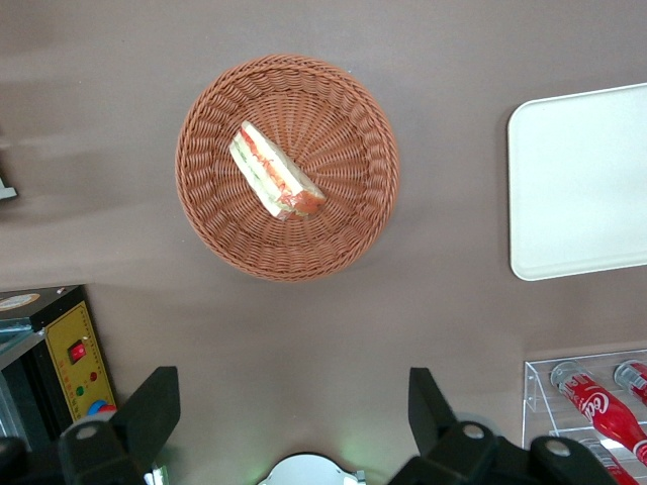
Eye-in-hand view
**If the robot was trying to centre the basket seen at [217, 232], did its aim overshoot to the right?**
yes

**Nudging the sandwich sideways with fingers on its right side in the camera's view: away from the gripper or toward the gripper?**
away from the gripper

